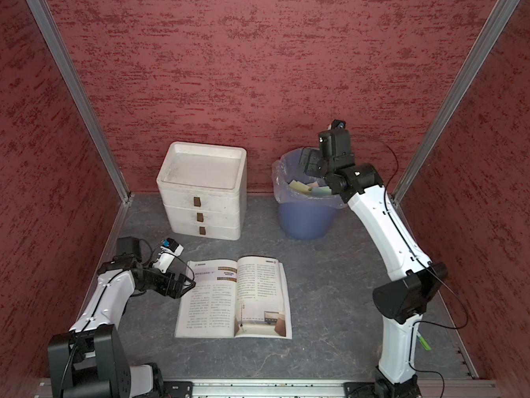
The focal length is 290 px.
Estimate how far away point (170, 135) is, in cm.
105.1
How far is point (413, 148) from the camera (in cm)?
109.2
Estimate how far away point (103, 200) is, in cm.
109.6
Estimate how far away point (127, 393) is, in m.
0.458
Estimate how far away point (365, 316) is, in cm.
90.2
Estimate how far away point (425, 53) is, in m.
0.833
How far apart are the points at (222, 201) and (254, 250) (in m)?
0.239
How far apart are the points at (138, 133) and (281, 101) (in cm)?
52.6
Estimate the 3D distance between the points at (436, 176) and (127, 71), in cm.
110.1
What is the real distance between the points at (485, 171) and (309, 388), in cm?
78.7
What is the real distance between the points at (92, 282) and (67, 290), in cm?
13.6
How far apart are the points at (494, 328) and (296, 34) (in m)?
0.972
